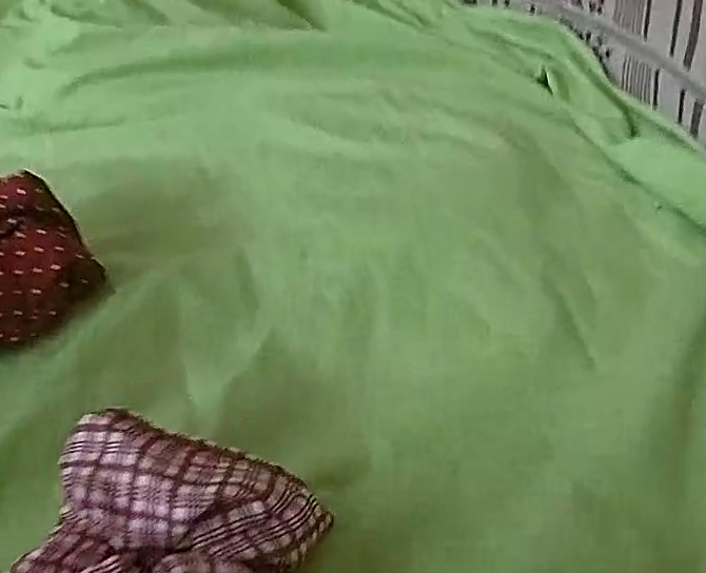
Along the camera's viewing axis, the spot at pixel (x=18, y=364) is 212mm out.
The spot at pixel (x=265, y=453) has a depth from the camera of 174mm.
The picture puts the spot at pixel (x=670, y=469) at a depth of 158mm.
Straight-line distance, the spot at pixel (x=670, y=469) to the spot at pixel (x=206, y=205): 213mm.
The estimated depth of the spot at pixel (x=705, y=31) from the camera is 249mm.
The z-distance from the camera to the spot at pixel (x=452, y=546) is 146mm.
